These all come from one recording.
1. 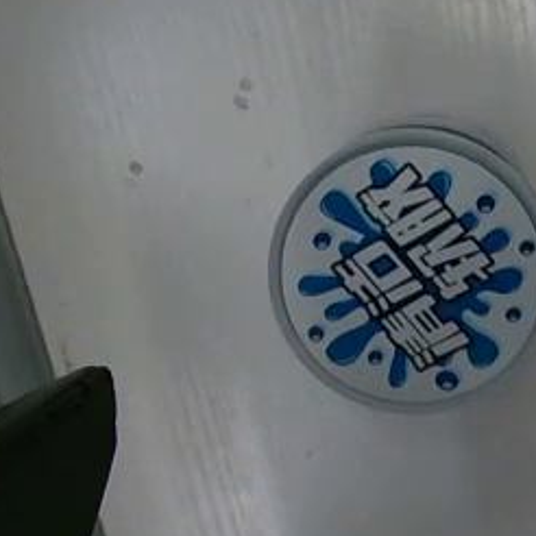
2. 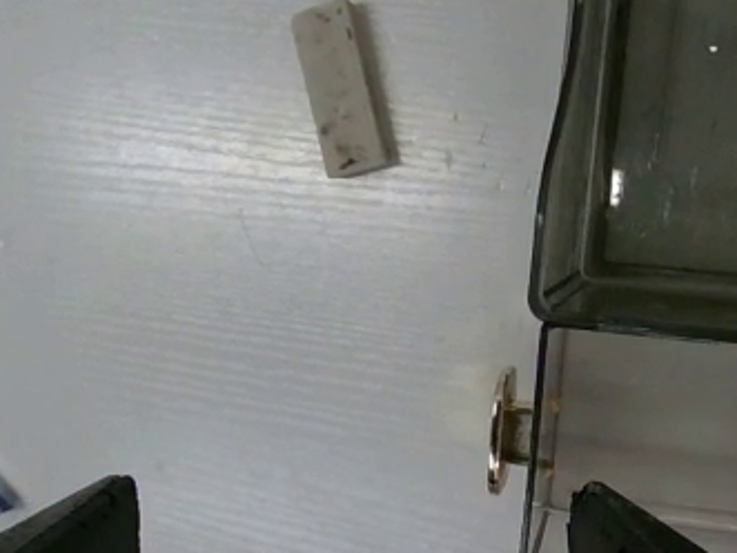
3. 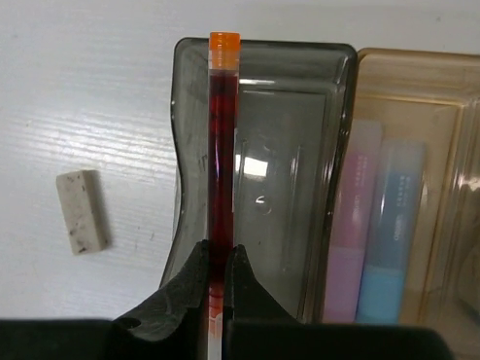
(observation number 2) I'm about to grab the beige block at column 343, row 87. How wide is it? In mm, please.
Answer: 22
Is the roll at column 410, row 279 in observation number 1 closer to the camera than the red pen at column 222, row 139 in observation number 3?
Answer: nope
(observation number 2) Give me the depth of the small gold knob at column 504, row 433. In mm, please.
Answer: 262
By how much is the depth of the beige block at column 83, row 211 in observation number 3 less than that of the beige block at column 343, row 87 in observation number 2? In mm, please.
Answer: 38
